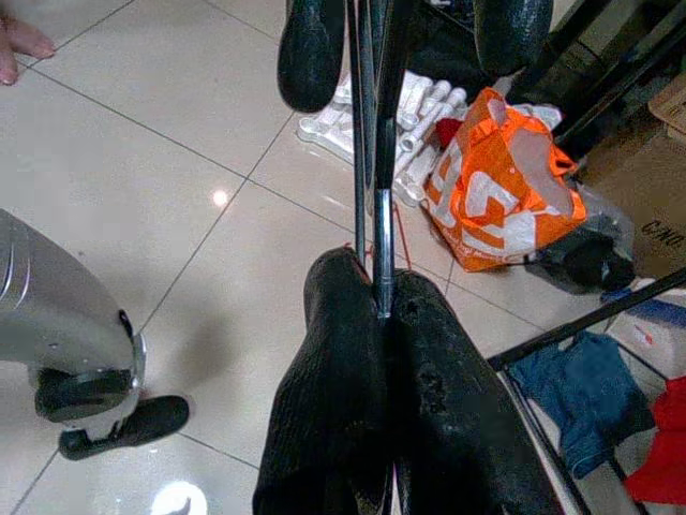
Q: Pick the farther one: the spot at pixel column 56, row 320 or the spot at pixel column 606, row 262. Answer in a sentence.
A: The spot at pixel column 606, row 262, it's more distant.
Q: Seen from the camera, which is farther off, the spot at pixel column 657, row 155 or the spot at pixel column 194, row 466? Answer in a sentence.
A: The spot at pixel column 657, row 155 lies farther out.
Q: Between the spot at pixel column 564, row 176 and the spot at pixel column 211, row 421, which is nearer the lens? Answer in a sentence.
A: The spot at pixel column 211, row 421 sits closer.
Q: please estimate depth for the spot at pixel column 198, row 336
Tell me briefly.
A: Roughly 84.3 centimetres from the viewpoint.
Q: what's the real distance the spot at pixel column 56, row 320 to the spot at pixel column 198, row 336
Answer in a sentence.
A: I get 52.4 centimetres.
